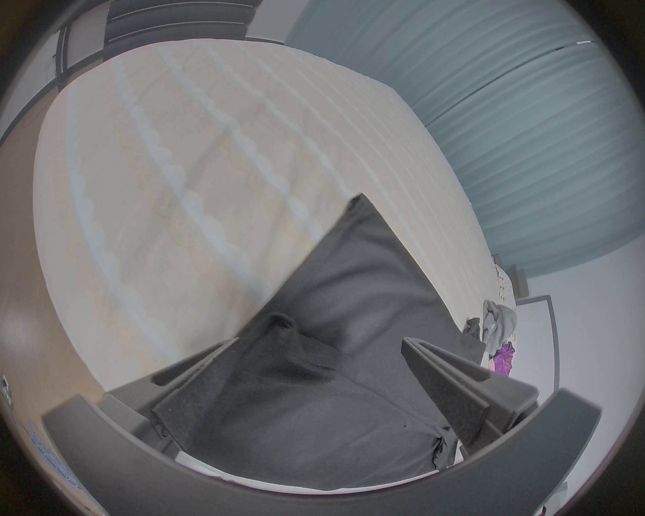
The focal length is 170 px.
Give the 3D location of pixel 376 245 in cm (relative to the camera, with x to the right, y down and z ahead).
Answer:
(6.5, -1.5, 20.6)

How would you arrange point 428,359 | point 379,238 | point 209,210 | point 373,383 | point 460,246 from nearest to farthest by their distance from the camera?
1. point 428,359
2. point 209,210
3. point 373,383
4. point 379,238
5. point 460,246

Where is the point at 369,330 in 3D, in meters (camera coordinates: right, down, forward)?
(0.049, 0.075, 0.170)

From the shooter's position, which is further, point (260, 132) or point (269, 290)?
point (260, 132)

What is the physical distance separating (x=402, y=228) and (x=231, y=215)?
0.796ft

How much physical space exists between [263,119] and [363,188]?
15.8cm

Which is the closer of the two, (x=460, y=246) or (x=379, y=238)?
(x=379, y=238)

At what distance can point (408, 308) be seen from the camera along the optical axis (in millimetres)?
217

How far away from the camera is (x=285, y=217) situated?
0.155 m

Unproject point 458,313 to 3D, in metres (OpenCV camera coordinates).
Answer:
(0.313, 0.128, 0.329)

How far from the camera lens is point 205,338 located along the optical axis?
9.9 centimetres

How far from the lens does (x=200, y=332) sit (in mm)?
98

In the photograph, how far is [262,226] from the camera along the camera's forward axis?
142 mm

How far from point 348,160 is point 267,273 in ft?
0.653

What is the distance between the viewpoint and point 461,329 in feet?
1.080

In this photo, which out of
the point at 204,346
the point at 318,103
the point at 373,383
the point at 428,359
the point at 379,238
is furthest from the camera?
the point at 318,103

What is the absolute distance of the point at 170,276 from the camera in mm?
96

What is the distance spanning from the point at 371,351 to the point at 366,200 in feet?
0.594

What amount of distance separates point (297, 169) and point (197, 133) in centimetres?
10.9

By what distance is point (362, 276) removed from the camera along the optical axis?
0.184 metres

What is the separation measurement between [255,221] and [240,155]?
0.071 meters

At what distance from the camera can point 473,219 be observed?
773mm

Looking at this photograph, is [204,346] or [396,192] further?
[396,192]
